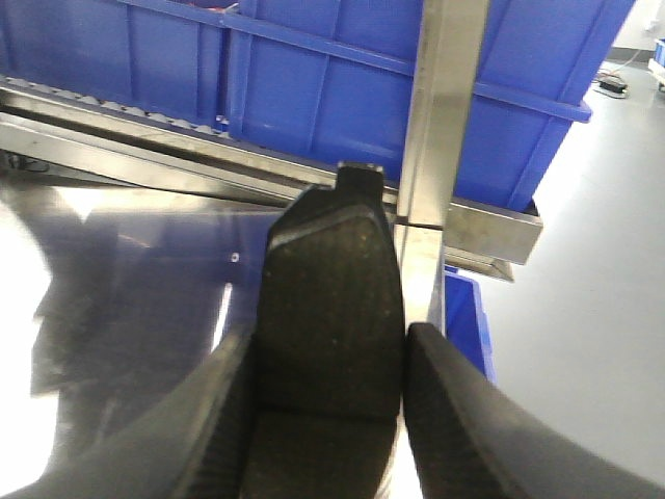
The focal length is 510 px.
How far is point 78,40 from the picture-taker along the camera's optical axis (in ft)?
2.410

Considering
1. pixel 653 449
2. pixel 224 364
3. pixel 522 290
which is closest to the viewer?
pixel 224 364

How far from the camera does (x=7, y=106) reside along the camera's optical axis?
2.326ft

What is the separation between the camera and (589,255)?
2141 millimetres

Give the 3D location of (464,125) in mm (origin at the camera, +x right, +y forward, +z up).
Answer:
(147, 569, 120)

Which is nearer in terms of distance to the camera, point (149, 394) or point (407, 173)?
point (149, 394)

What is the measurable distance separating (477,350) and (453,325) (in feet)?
0.601

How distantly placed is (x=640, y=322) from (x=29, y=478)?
1960mm

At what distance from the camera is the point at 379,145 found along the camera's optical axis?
701 millimetres

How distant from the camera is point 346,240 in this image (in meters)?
0.109

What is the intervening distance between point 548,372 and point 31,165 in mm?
1499

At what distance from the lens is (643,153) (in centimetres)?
300.6

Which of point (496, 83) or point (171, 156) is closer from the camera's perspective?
point (496, 83)

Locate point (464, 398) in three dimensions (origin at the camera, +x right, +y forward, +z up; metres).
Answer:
(0.022, 0.085, -0.027)

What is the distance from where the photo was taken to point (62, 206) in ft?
2.051

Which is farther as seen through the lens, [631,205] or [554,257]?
[631,205]

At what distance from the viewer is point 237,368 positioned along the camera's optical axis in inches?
3.91

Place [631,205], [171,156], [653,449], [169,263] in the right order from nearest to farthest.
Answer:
[169,263] → [171,156] → [653,449] → [631,205]

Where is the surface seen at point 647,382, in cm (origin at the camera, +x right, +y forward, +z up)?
(97.4, 159.4, -45.9)

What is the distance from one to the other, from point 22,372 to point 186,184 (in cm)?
32.2

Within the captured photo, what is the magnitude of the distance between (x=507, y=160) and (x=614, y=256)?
174.0 centimetres

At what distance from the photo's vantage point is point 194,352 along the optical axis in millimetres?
444

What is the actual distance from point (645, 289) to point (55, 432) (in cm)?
212.2
